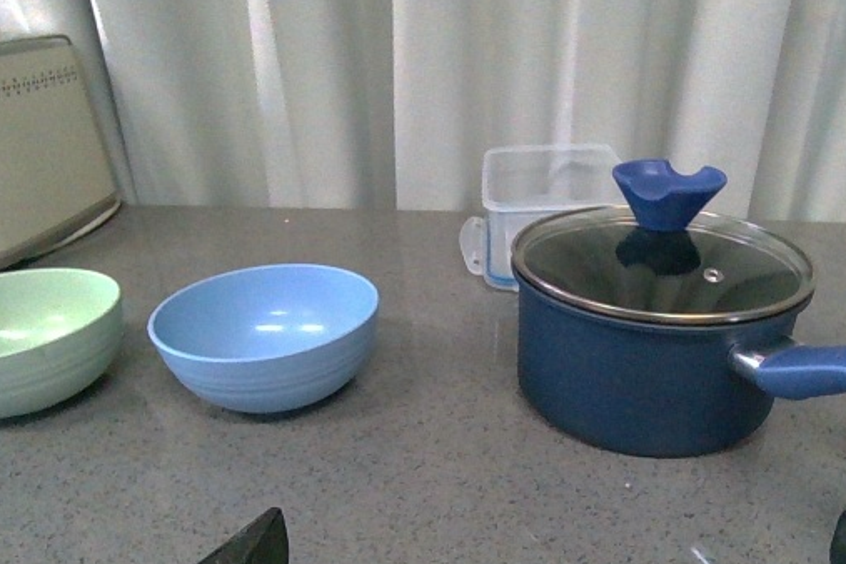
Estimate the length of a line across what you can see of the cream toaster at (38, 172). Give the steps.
Actual span ≈ 20.7 cm
Edges: (38, 37), (38, 254)
Span in pixels = 254 - 37 = 217 px
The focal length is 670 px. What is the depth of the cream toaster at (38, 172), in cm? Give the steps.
Depth = focal length · actual span / span in pixels = 670 · 20.7 / 217 = 63.9 cm
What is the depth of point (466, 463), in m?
0.362
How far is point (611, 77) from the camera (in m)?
0.666
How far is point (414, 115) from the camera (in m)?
0.698
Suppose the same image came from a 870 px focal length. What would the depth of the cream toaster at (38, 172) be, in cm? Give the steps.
Depth = focal length · actual span / span in pixels = 870 · 20.7 / 217 = 83.0 cm
